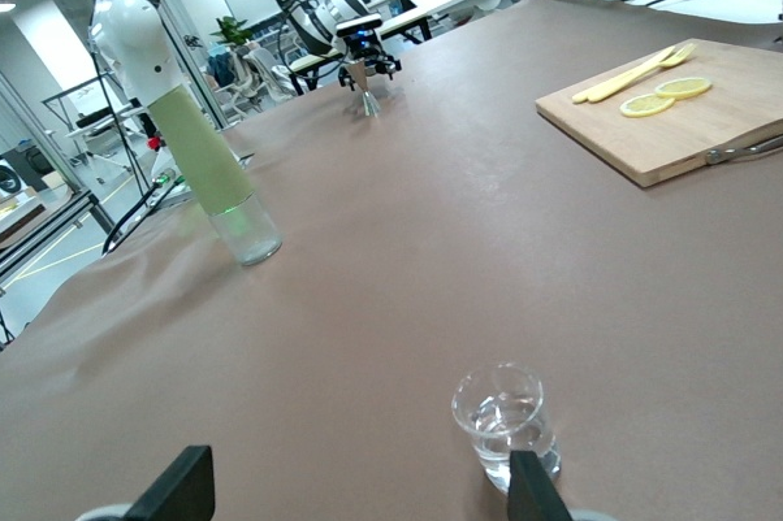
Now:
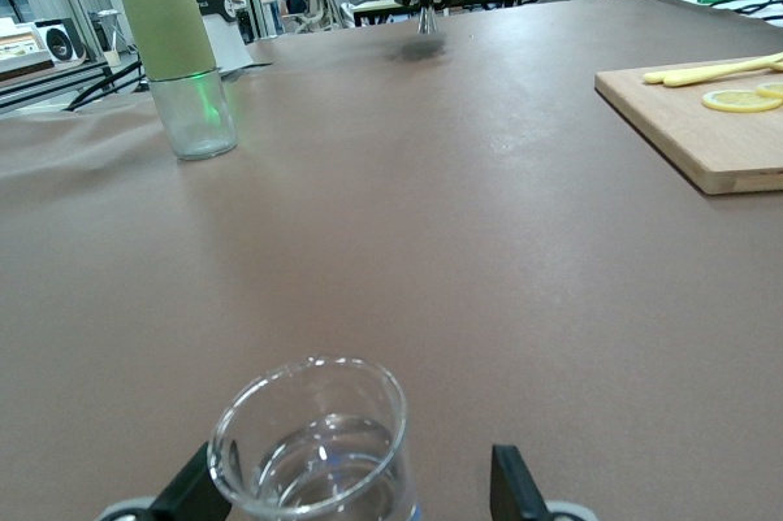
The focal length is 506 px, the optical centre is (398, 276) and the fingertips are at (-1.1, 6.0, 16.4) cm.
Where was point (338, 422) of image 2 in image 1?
[505, 396]
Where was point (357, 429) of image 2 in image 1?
[515, 398]
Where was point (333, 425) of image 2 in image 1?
[503, 398]
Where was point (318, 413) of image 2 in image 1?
[495, 392]
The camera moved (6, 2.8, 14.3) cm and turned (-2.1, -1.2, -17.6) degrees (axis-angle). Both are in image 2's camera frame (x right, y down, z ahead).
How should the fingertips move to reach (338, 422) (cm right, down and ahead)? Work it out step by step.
In image 1: (505, 396)
Lens distortion: small
Corrected for the turn = (505, 396) rotated by (2.1, 1.2, 17.6) degrees = (477, 405)
Parallax in x = 477 - 338 = 139 px
Pixels from centre = 477 - 398 = 79 px
Depth = (focal length * move right - pixels from centre * move ahead) / parallax = (506 * 6 - 79 * 14.3) / 139 = (3036 - 1129.7) / 139 = 1906.3 / 139 = 13.7 cm
Right of the camera = (x - centre x) * depth / focal length = (338 - 398) * 13.7 / 506 = -1.6 cm
Down from the camera = (y - centre y) * depth / focal length = (422 - 276) * 13.7 / 506 = 4.0 cm
Offset = (right, down, depth) - fingertips = (-1.6, 4.0, 13.7) - (-1.1, 6.0, 16.4) = (-0.5, -2.0, -2.7) cm
If I closed now, would that point be between the fingertips? no
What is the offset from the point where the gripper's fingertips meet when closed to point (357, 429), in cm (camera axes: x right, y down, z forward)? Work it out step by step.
In image 1: (515, 398)
Lens distortion: small
Corrected for the turn = (515, 398) rotated by (2.1, 1.2, 17.6) degrees = (485, 410)
Parallax in x = 485 - 357 = 128 px
Pixels from centre = 485 - 398 = 87 px
Depth = (focal length * move right - pixels from centre * move ahead) / parallax = (506 * 6 - 87 * 14.3) / 128 = (3036 - 1244.1) / 128 = 1791.9 / 128 = 14.0 cm
Right of the camera = (x - centre x) * depth / focal length = (357 - 398) * 14.0 / 506 = -1.1 cm
Down from the camera = (y - centre y) * depth / focal length = (429 - 276) * 14.0 / 506 = 4.2 cm
Offset = (right, down, depth) - fingertips = (-1.1, 4.2, 14.0) - (-1.1, 6.0, 16.4) = (0.0, -1.8, -2.4) cm
If I closed now, would that point be between the fingertips? no
